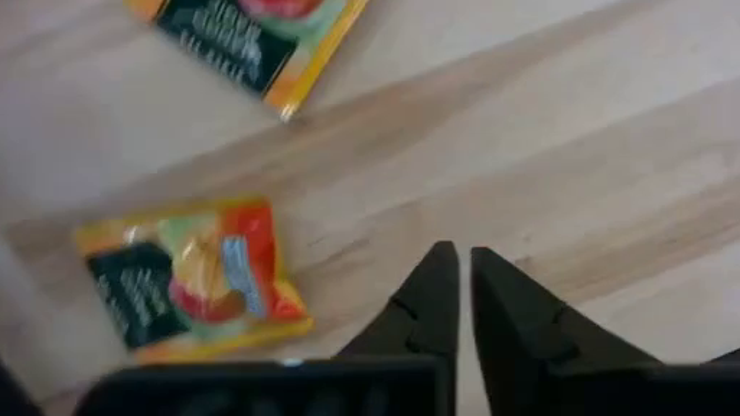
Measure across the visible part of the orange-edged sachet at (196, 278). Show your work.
Real span: about 7.3 cm
Endpoints: (103, 301), (281, 259)
Span in pixels = sqrt((281 - 103)^2 + (301 - 259)^2) = 183 px
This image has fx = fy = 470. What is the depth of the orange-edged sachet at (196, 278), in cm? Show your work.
Depth = focal length * real span / span in pixels = 470 * 7.3 / 183 = 18.7 cm
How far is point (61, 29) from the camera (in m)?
0.155
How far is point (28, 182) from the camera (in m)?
0.168
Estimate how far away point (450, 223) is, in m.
0.199
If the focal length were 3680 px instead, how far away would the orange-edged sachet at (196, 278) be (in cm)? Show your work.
Depth = focal length * real span / span in pixels = 3680 * 7.3 / 183 = 146.8 cm
